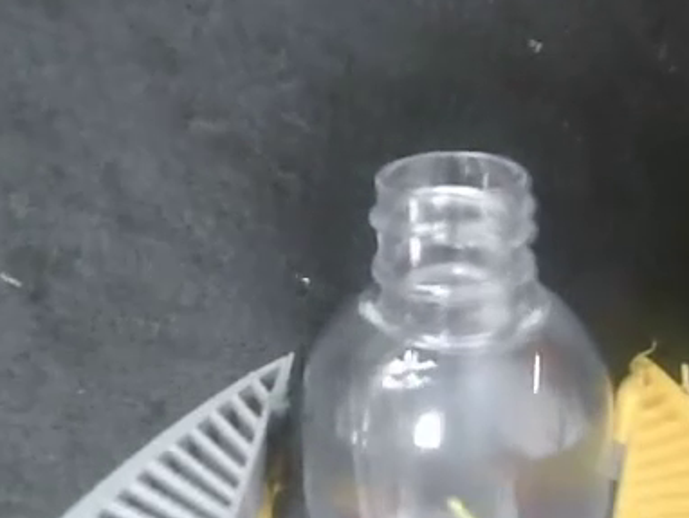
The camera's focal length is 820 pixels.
Query: Now determine: the point at x=51, y=150 or the point at x=513, y=441, which is farther from the camera?
Result: point at x=51, y=150
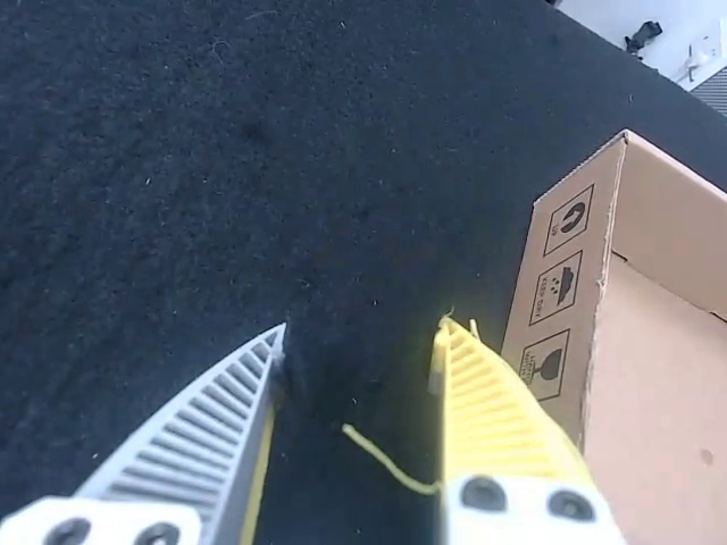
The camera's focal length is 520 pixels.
Query: Now determine: the point at x=407, y=72 or the point at x=348, y=428, which is farther from the camera?
Result: point at x=407, y=72
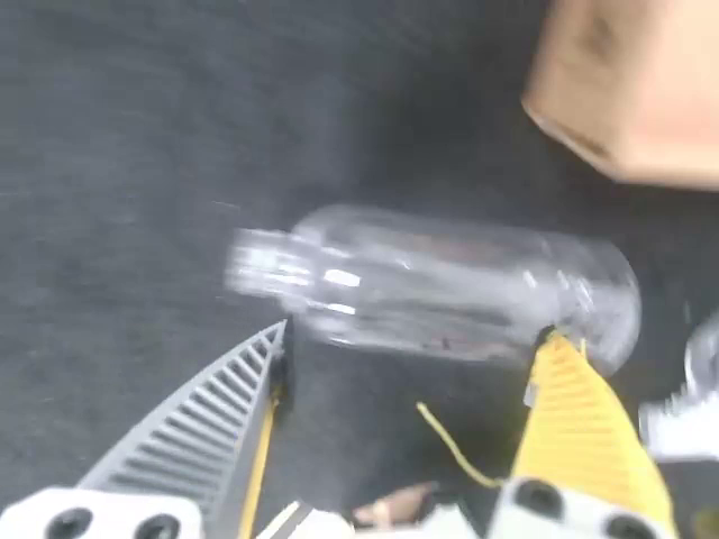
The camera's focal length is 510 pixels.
Query: Now determine: the point at x=455, y=190 or the point at x=274, y=26, which is farther from the camera?
Result: point at x=455, y=190
